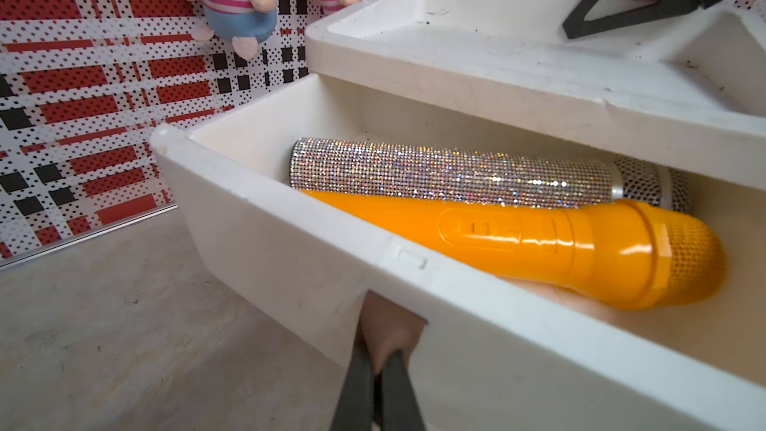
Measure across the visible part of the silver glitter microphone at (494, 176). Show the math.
True size ≈ 22.3 cm
Edge pixels: (290, 164), (687, 188)
Size in pixels = √((687 − 290)² + (188 − 164)²) = 398 px
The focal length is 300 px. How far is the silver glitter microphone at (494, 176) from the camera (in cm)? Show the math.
Depth = focal length × true size ÷ size in pixels = 300 × 22.3 ÷ 398 = 16.8 cm
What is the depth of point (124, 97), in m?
0.386
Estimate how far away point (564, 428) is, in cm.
8.5
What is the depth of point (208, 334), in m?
0.292
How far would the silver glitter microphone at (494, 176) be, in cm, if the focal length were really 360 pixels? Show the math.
Depth = focal length × true size ÷ size in pixels = 360 × 22.3 ÷ 398 = 20.2 cm
